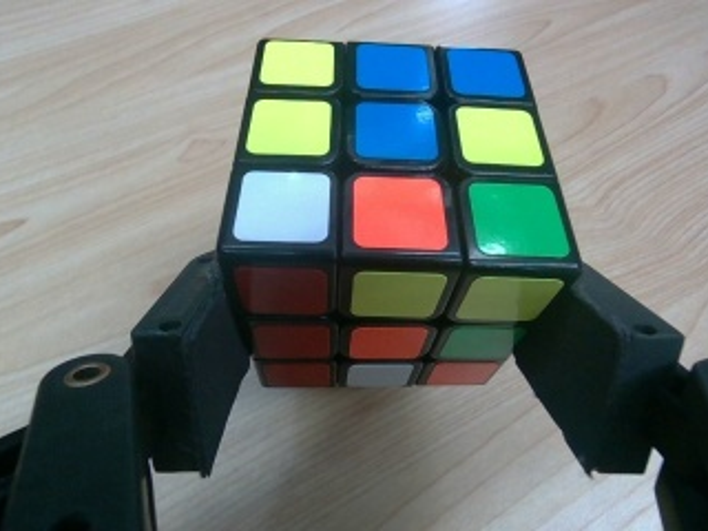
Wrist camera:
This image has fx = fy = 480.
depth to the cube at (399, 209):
0.080 m
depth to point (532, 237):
0.079 m
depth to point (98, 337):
0.157 m
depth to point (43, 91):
0.219 m
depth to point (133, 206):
0.186 m
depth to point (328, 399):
0.150 m
